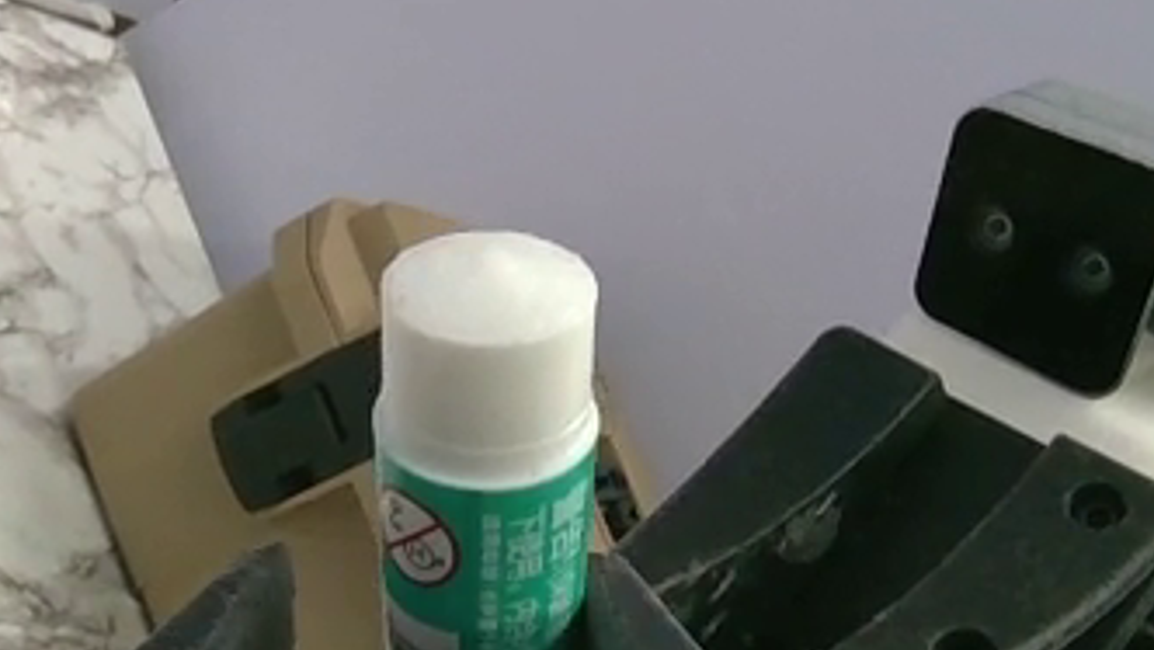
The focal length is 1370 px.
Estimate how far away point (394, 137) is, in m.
0.901
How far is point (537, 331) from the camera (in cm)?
10.8
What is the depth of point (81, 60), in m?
0.865
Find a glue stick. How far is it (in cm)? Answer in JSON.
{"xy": [488, 411], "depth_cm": 11.0}
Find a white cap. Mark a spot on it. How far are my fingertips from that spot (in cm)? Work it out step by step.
Where the fingertips would meet: pixel (432, 582), depth ≈ 14.9 cm
White cap: pixel (488, 307), depth ≈ 10.9 cm
Ahead = object depth - fingertip depth = 10.9 - 14.9 = -4.0 cm
Right of the fingertips ≈ 0.6 cm
Down from the fingertips ≈ -2.7 cm
Distance = sqrt(ahead^2 + right^2 + down^2) = sqrt((-4.0)^2 + 0.6^2 + (-2.7)^2) = 4.9 cm
